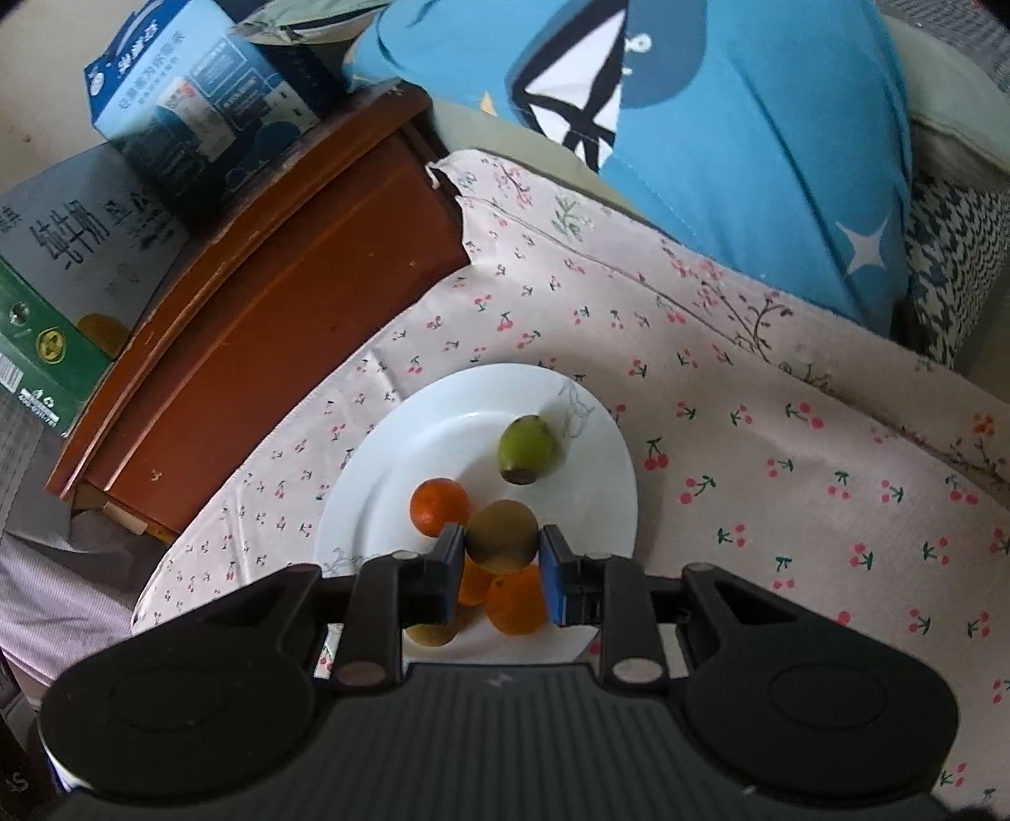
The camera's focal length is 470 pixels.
Comparing closeness to the camera, which of these claims is a mistake: the kiwi at (503, 542) is nearer or the green fruit at (528, 446) is nearer? Return JSON.
=> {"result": "the green fruit is nearer"}
Would the green fruit at (528, 446) take up more of the picture if it were relocated to the kiwi at (503, 542)'s position? Return JSON.
=> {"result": "yes"}
